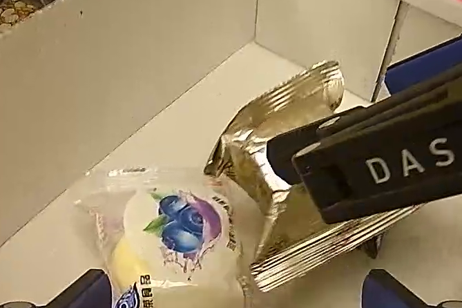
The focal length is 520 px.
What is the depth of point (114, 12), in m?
0.24
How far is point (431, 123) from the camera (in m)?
0.10
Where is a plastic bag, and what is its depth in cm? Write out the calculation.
Position in the image: (172, 248)
Edge pixels: (104, 264), (239, 230)
Size in pixels = √((239 - 104)² + (264 - 230)²) = 139 px
Actual size ≈ 5.7 cm
Distance = focal length × actual size / size in pixels = 520 × 5.7 / 139 = 21.3 cm
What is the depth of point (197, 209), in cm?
21.3
